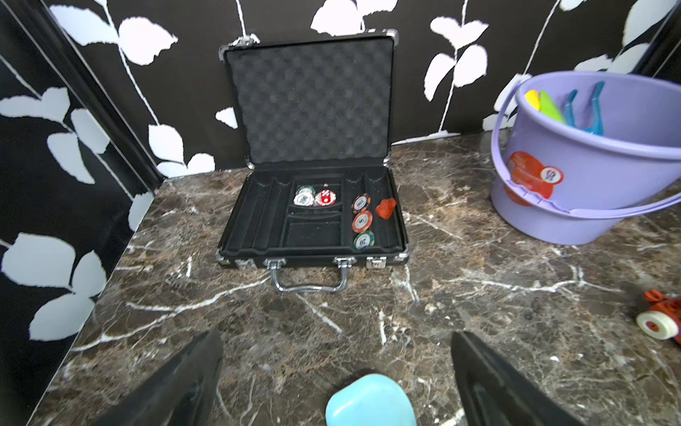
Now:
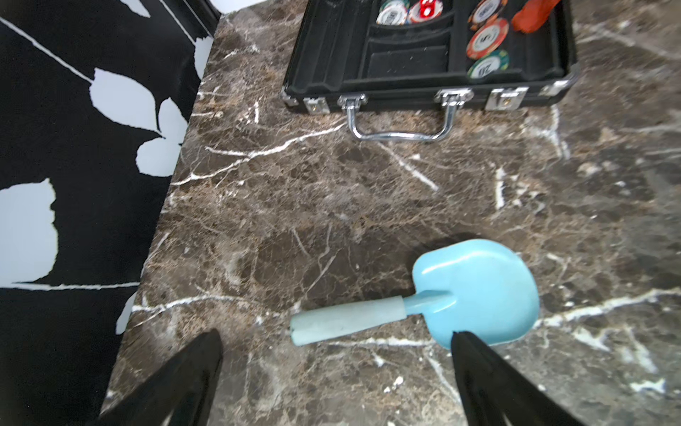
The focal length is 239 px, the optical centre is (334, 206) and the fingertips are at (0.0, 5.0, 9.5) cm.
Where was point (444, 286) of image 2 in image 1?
[351, 425]
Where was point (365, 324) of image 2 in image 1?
out of view
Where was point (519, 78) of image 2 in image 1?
[380, 251]
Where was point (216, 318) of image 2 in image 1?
out of view
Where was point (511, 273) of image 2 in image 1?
[396, 402]
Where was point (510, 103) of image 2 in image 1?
[379, 265]
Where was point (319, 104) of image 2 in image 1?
[248, 264]
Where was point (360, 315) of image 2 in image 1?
out of view
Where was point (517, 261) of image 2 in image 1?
[399, 390]
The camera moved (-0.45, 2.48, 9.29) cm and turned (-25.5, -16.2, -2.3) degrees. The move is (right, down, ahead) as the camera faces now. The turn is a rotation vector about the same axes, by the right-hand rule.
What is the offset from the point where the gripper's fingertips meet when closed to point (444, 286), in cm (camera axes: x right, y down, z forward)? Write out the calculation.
Match in image 1: (351, 425)
Lens distortion: small
Corrected for the turn = (351, 425) rotated by (25.5, 16.2, 2.3) degrees = (405, 286)
Shift in x = 405 - 444 = -39 px
Pixels from centre = 405 - 334 = 71 px
Depth = (focal length × move right - pixels from centre × move ahead) / shift = (239 × (-0.45) - 71 × 9.29) / (-39) = (-107.55 - 659.59) / (-39) = -767.14 / (-39) = 19.7 cm
Right of the camera ≈ 9.1 cm
Down from the camera ≈ 6.2 cm
Offset = (right, down, depth) - fingertips = (9.1, 6.2, 19.7) - (0.0, 5.0, 9.5) = (9.1, 1.2, 10.2) cm
Is that point where the fingertips would close? no
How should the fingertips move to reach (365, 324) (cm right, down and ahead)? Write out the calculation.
Match in image 1: out of view, so can't triangulate
Depth ≈ 20.1 cm
Right of the camera ≈ 2.6 cm
Down from the camera ≈ 9.3 cm
Offset = (right, down, depth) - fingertips = (2.6, 9.3, 20.1) - (0.0, 5.0, 9.5) = (2.6, 4.3, 10.6) cm
Is that point where the fingertips would close? no
